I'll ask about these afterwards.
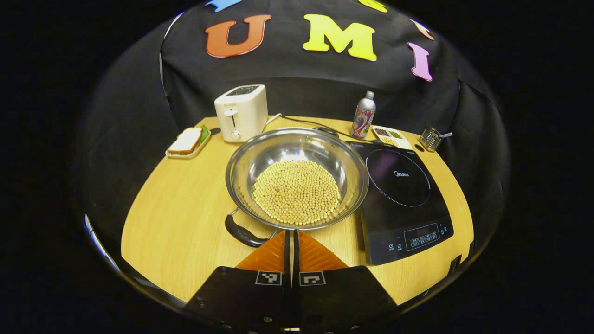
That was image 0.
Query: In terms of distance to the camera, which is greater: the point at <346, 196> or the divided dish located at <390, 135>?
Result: divided dish located at <390, 135>
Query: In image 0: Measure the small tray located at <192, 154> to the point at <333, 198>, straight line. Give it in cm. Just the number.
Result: 39.3
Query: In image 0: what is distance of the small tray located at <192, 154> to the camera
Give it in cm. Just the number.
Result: 35.0
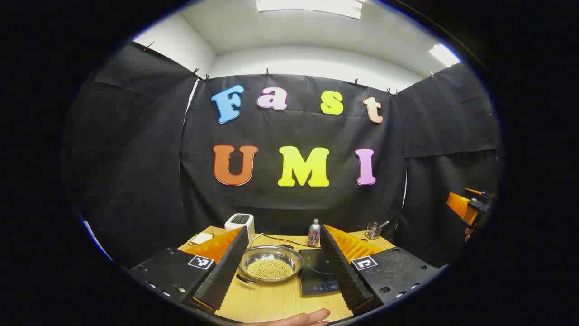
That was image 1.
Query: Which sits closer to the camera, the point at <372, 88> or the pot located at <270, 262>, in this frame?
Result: pot located at <270, 262>
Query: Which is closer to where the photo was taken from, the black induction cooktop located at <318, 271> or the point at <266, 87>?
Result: black induction cooktop located at <318, 271>
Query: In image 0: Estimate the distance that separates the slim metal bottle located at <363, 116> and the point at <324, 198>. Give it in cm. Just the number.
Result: 32.2
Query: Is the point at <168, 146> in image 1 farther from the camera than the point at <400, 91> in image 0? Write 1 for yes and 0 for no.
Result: 1
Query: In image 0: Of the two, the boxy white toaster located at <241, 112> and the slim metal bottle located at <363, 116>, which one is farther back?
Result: slim metal bottle
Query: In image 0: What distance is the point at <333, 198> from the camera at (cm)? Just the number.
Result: 26.9
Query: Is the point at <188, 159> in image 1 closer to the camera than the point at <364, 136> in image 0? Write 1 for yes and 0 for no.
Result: 0
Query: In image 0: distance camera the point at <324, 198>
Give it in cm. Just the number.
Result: 27.0
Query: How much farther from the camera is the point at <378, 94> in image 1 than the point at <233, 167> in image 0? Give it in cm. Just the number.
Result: 77.9
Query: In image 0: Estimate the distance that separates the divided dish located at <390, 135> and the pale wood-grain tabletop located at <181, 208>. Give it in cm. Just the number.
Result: 70.2
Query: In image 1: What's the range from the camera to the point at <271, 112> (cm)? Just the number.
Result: 98.2
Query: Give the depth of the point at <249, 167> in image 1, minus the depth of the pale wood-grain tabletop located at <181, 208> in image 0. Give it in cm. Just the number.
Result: 69.1
